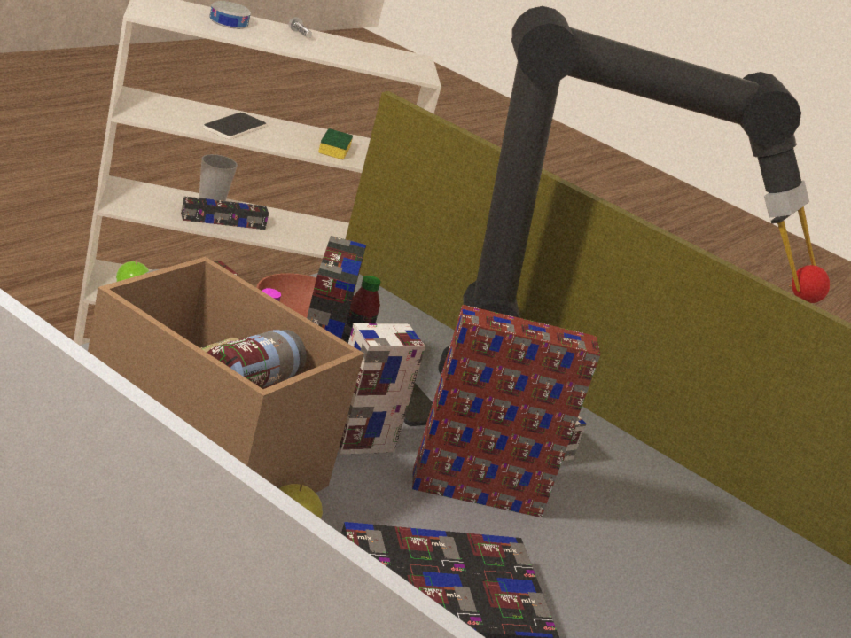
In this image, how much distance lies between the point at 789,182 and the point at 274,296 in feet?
2.75

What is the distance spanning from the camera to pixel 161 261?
4.30 meters

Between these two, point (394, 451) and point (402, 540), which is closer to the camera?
point (402, 540)

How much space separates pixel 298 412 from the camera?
170.9cm

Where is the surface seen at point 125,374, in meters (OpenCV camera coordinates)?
(-0.397, 0.073, 1.763)

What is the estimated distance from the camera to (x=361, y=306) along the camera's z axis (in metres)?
2.17

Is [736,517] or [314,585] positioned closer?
[314,585]

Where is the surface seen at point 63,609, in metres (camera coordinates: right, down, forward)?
(-0.377, 0.302, 1.388)

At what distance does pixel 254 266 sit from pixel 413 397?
7.839 feet

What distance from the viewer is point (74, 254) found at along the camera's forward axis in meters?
4.19

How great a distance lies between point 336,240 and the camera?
2.09 m

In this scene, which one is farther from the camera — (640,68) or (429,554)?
(640,68)

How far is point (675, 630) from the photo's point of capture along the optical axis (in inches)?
70.31

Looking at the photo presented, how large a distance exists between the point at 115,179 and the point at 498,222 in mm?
1335

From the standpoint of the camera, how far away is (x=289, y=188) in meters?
5.09

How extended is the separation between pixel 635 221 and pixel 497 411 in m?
0.46

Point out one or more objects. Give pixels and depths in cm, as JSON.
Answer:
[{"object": "box", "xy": [381, 386], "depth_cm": 191.7}]

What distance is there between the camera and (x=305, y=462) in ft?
5.86
